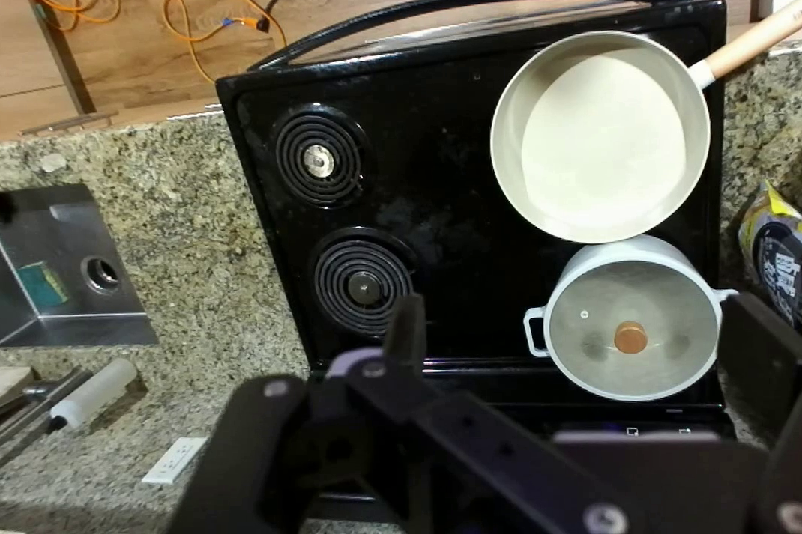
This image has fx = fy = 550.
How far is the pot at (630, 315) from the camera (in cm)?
82.2
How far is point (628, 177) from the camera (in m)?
0.800
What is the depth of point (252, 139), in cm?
89.9
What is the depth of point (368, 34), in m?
0.915
